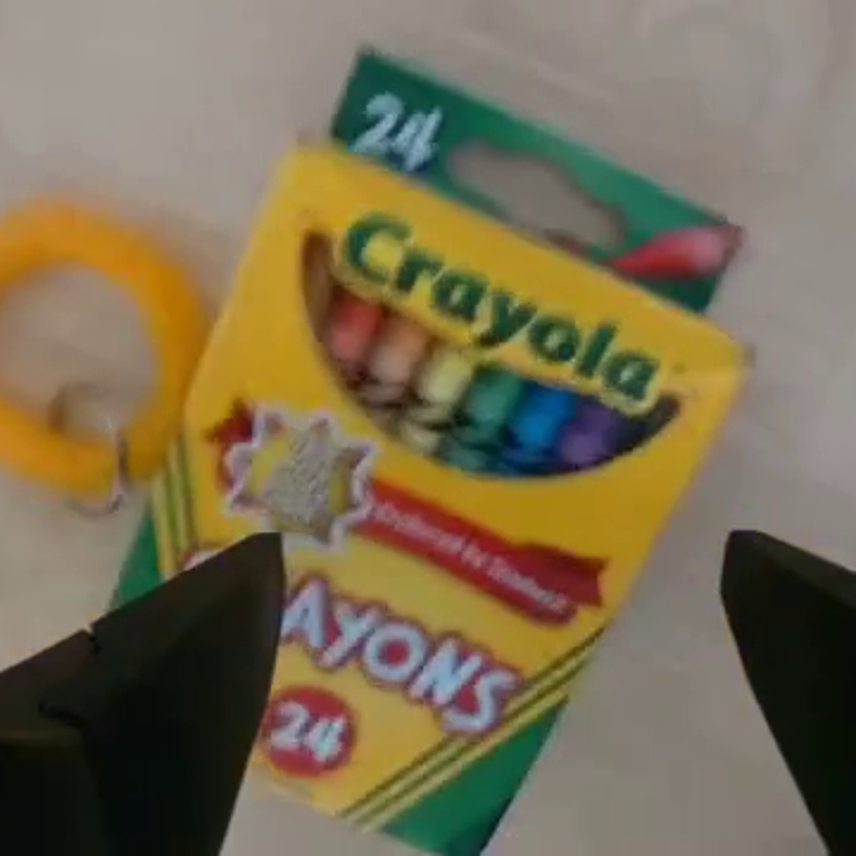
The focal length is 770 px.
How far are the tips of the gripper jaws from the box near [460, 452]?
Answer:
Approximately 2cm.
